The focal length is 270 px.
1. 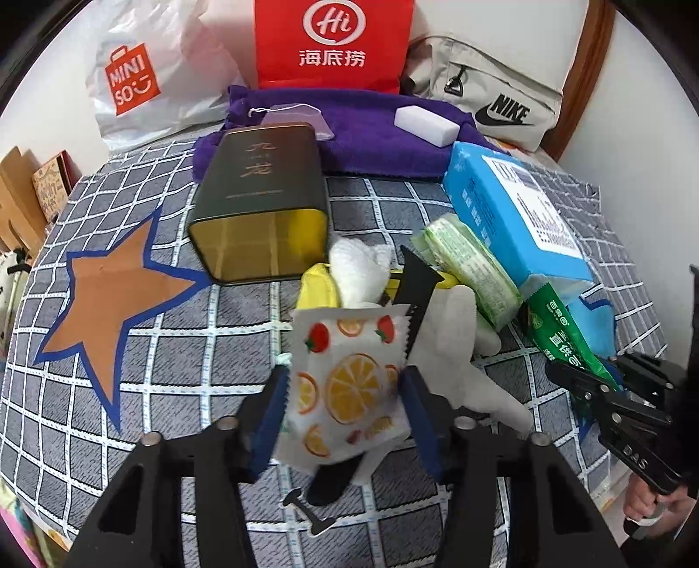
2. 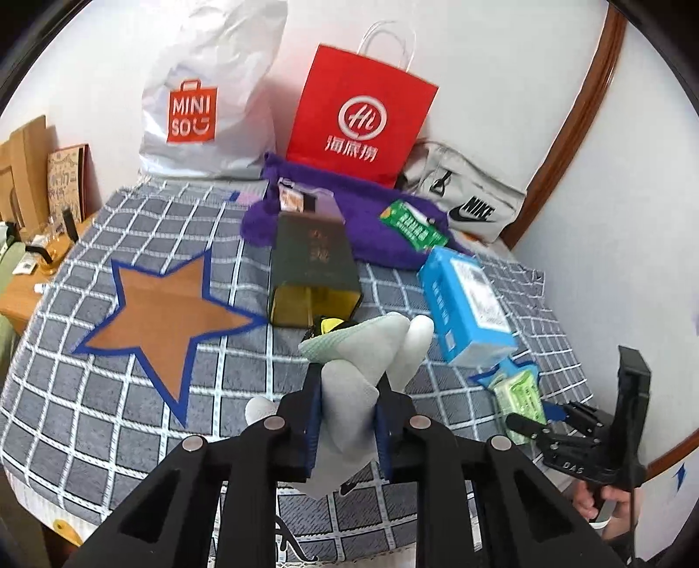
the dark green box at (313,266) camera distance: 23.6 centimeters
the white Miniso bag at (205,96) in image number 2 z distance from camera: 25.2 centimeters
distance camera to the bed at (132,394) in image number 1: 12.5 centimeters
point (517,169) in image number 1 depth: 19.7 centimeters
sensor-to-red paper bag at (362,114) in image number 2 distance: 38.6 centimeters
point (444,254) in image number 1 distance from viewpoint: 15.0 centimeters
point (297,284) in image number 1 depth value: 17.8 centimeters
